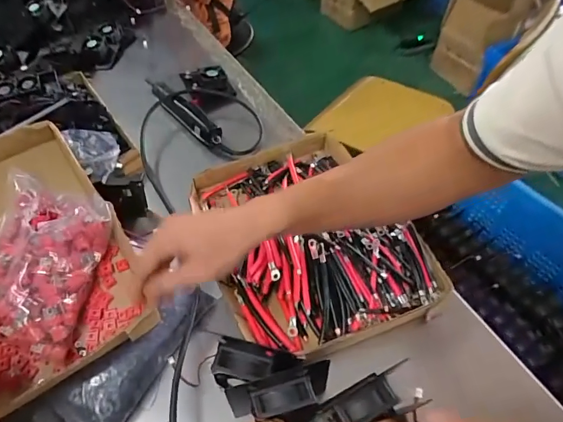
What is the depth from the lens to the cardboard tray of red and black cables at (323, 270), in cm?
54.1
